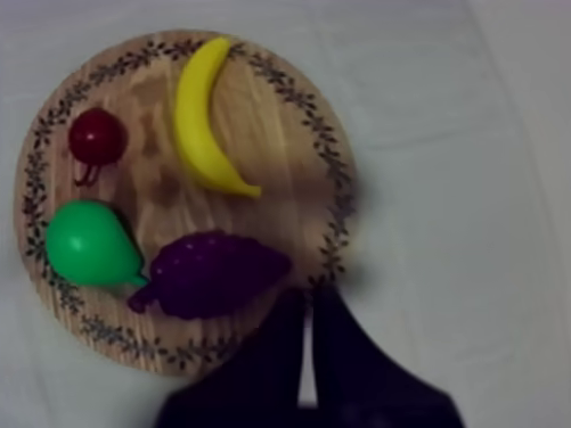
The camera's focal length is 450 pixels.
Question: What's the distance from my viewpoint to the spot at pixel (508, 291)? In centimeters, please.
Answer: I'd estimate 40.3 centimeters.

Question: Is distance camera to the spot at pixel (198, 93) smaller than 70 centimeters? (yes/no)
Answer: yes

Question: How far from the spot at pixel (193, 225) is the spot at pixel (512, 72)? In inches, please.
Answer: 14.7 inches

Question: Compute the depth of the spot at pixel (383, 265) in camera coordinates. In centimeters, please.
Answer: I'd estimate 38.6 centimeters.

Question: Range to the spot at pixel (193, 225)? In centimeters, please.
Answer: About 36.5 centimeters.

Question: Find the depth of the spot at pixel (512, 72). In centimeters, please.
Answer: The depth is 42.9 centimeters.

